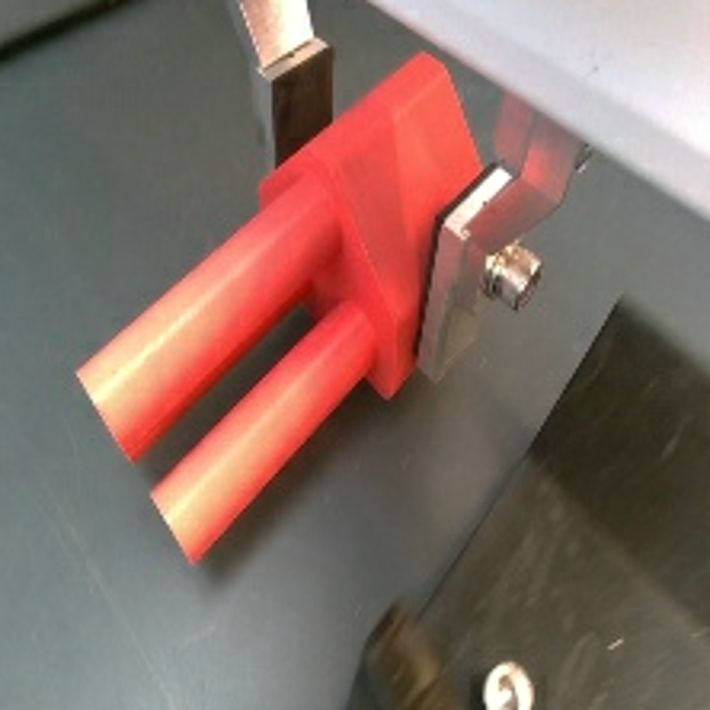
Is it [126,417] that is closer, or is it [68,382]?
[126,417]

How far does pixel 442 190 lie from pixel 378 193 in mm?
20

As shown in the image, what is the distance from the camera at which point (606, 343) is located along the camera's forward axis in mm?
133

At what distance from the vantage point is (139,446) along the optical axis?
4.09 inches

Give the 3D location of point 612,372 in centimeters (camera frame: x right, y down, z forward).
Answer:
(6.7, 0.3, 13.2)

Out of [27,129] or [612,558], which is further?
[27,129]

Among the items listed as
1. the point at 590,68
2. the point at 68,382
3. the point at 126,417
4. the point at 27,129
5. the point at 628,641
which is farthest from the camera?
the point at 27,129

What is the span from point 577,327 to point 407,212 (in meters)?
0.085

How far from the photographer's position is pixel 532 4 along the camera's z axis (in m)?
0.067

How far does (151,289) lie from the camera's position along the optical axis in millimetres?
170

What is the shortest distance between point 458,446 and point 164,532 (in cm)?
8.6

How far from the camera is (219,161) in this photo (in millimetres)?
202

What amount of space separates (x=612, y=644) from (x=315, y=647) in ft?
0.238

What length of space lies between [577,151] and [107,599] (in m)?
0.132

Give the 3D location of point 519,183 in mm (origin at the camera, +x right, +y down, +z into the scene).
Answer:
(33, -26, 102)

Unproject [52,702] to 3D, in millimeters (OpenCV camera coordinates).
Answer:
(-71, 61, 113)

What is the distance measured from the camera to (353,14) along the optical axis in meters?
0.260

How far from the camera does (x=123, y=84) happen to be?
221 mm

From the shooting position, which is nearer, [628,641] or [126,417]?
[126,417]

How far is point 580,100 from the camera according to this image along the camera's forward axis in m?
0.065

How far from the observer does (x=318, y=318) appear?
5.93 inches

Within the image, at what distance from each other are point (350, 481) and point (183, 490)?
0.051m

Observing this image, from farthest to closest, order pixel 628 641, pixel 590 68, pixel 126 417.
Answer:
pixel 628 641
pixel 126 417
pixel 590 68
